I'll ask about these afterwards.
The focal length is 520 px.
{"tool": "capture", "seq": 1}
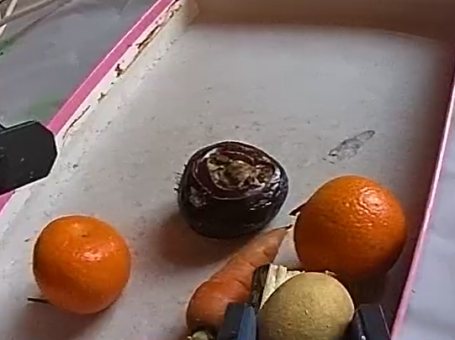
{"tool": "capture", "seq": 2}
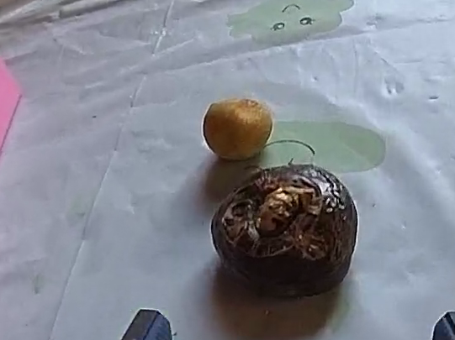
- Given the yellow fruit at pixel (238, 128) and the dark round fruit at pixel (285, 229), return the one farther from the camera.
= yellow fruit
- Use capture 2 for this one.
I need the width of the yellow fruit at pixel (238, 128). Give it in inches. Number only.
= 1.1
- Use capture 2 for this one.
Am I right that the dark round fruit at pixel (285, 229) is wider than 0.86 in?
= Yes.
